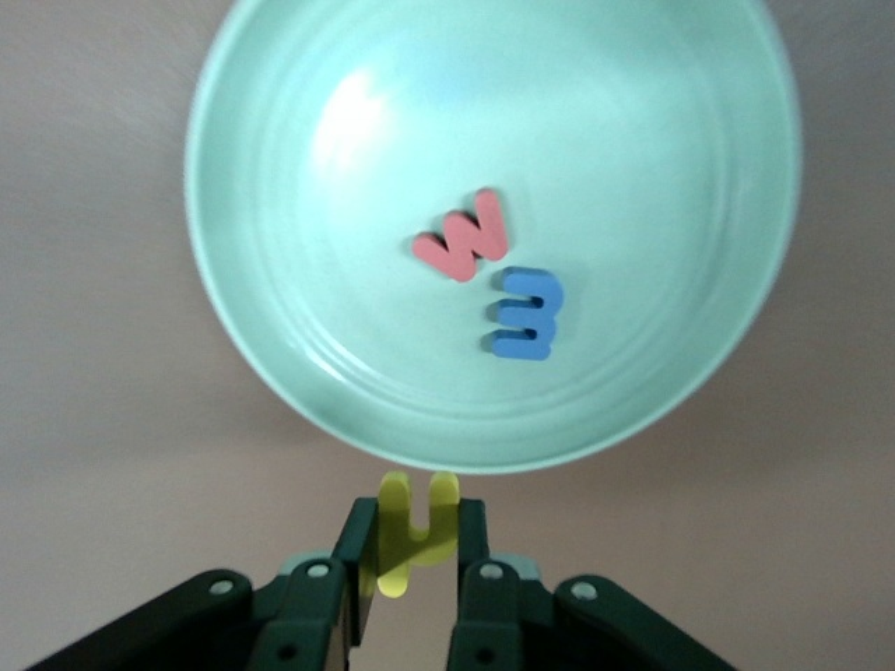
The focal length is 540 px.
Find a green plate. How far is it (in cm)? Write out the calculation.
Position in the image: (629, 126)
Endpoints: (192, 236), (789, 236)
Span in pixels = 789 - 192 = 597 px
Real span ≈ 20.0 cm
Depth = focal length * real span / span in pixels = 540 * 20.0 / 597 = 18.1 cm
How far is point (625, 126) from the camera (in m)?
0.187
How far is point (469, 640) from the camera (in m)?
0.088
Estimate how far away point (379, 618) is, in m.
0.314
